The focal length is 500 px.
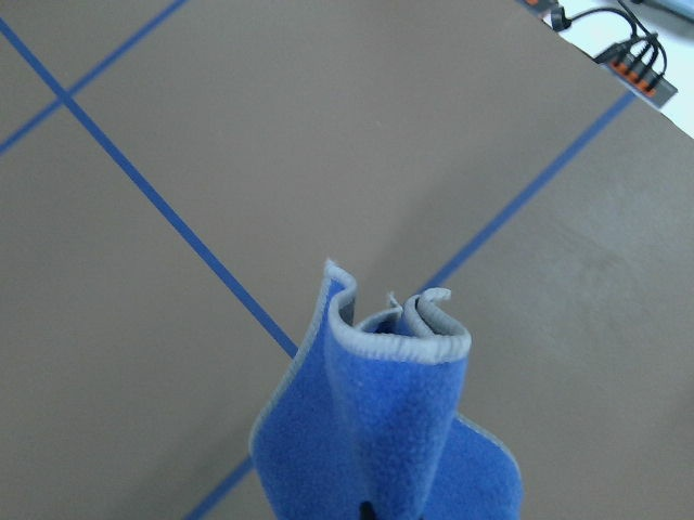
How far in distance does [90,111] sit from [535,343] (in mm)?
497

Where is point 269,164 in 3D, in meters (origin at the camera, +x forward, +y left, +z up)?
(0.494, 0.078, 0.093)

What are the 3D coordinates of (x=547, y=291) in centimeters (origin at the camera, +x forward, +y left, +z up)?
(44.2, -17.5, -3.0)

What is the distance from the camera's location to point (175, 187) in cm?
49.5

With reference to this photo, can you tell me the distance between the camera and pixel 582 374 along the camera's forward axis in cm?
42.2

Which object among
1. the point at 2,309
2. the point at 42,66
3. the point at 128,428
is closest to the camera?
the point at 128,428

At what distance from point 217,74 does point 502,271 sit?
35.2cm

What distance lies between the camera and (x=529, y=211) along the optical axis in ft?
1.518

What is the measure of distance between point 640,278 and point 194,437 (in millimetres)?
411

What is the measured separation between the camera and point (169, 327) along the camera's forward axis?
458mm

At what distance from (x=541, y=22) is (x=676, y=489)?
0.448 meters

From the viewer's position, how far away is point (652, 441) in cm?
40.4

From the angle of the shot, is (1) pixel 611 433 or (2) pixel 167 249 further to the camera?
(2) pixel 167 249

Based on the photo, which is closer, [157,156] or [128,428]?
[128,428]

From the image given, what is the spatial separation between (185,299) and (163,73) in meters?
0.249

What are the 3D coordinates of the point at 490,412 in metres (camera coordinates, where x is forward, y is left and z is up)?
(0.419, -0.119, -0.129)

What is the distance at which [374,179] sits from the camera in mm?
482

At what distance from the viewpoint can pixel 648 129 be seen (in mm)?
476

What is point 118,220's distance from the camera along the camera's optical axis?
1.608 ft

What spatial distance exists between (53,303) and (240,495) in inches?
9.82

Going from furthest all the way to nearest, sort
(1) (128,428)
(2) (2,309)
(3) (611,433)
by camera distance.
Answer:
(2) (2,309), (1) (128,428), (3) (611,433)

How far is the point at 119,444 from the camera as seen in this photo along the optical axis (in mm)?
433

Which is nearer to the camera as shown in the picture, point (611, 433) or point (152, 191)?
point (611, 433)
